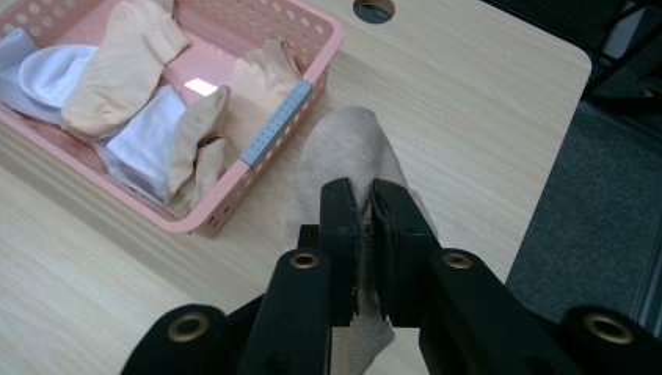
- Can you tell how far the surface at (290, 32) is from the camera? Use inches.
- 12.5 inches.
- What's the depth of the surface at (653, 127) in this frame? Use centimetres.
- 110.0 centimetres.
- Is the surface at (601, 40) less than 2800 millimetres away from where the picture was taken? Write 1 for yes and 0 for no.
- 1
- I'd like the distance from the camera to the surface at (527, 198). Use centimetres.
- 32.7 centimetres.
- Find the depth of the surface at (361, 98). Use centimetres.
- 35.4 centimetres.
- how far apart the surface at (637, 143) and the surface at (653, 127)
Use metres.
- 0.088 metres.
